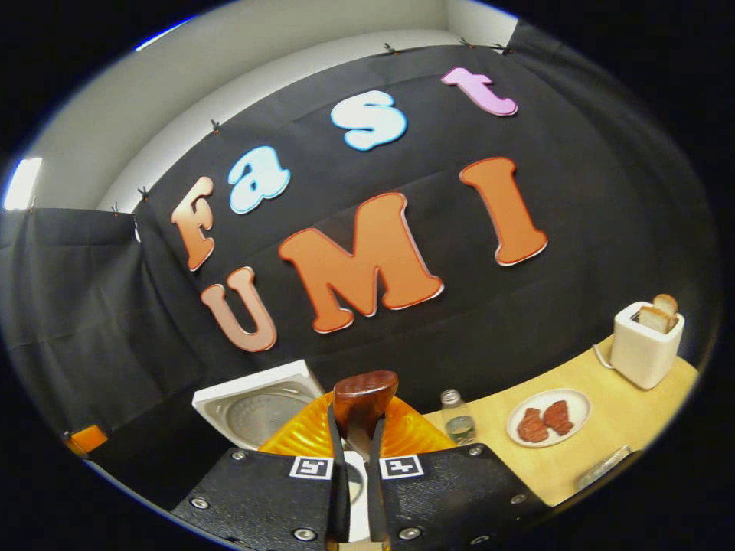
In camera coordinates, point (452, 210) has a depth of 56.3 centimetres.
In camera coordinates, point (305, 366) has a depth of 33.7 centimetres.
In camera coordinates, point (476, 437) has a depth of 42.0 centimetres.
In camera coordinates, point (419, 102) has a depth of 52.8 centimetres.
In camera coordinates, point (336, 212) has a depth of 62.7 centimetres.
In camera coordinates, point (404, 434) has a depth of 8.3 centimetres.
